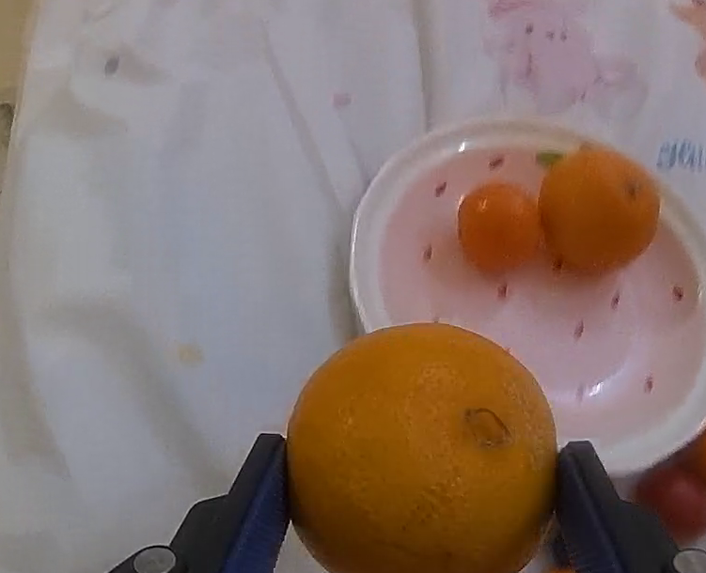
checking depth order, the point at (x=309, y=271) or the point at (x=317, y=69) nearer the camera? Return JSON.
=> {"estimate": "point at (x=309, y=271)"}
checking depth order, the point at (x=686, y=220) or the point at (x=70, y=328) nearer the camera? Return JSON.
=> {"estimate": "point at (x=70, y=328)"}
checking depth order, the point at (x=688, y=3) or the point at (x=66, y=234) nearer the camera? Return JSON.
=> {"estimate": "point at (x=66, y=234)"}
